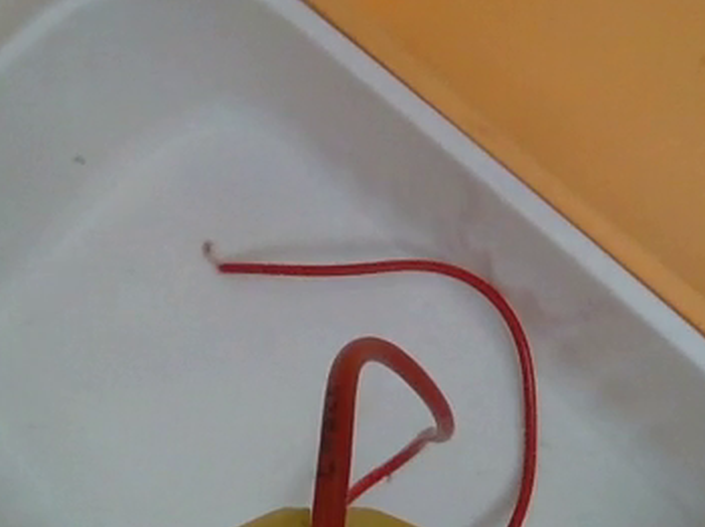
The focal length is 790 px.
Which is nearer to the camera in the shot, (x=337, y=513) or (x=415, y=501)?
(x=337, y=513)

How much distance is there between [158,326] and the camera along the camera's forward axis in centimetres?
23.1

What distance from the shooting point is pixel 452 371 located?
22.4cm

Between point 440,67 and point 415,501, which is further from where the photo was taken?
point 440,67

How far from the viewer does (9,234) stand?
0.23m

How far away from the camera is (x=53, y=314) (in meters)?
0.23

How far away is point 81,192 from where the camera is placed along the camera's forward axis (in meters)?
0.23

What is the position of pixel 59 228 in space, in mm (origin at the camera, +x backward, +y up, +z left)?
(-235, 11, 89)

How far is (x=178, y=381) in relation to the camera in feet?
0.75

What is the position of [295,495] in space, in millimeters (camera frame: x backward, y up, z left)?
(-220, -65, 16)

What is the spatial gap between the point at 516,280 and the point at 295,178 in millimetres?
74

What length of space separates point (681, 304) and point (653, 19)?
0.379 ft

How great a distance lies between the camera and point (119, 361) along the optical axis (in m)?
0.23

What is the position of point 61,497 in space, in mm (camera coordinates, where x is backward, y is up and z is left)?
(-223, -67, 84)

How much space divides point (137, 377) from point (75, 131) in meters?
0.07

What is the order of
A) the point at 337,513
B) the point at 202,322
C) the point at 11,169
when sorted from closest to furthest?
the point at 337,513 < the point at 11,169 < the point at 202,322

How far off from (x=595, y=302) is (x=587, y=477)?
0.215 feet

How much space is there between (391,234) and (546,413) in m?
0.07

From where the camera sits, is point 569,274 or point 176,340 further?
point 176,340

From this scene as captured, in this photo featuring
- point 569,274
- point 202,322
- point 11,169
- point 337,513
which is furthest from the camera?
point 202,322

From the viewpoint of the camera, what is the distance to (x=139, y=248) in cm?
23.5

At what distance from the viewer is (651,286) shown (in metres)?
0.16

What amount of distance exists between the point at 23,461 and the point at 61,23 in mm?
125
